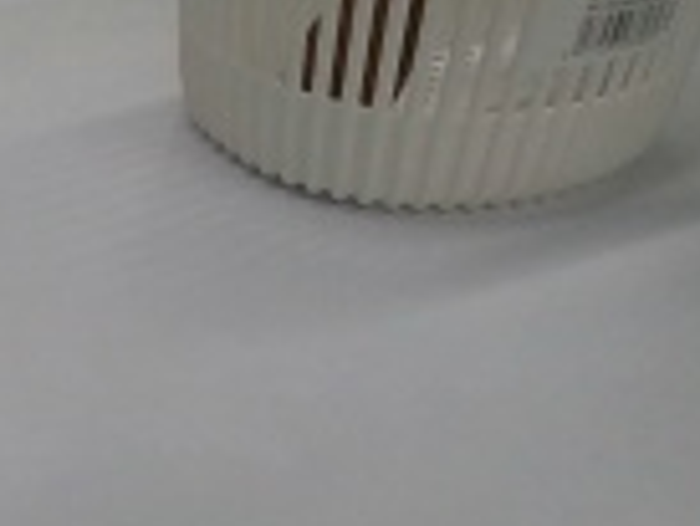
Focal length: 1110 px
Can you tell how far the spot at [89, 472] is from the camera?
0.211 meters.
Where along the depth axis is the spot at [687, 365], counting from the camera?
Approximately 0.267 meters.
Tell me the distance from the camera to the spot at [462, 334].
Its depth is about 0.266 meters.
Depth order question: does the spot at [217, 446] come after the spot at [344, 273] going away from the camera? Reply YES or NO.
NO
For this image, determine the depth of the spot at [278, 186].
About 0.310 meters.
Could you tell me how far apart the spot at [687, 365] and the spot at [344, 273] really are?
Best guess: 0.080 meters.
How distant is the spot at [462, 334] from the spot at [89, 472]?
They're about 0.096 meters apart.
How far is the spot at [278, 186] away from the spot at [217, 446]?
About 0.105 meters, straight-line.
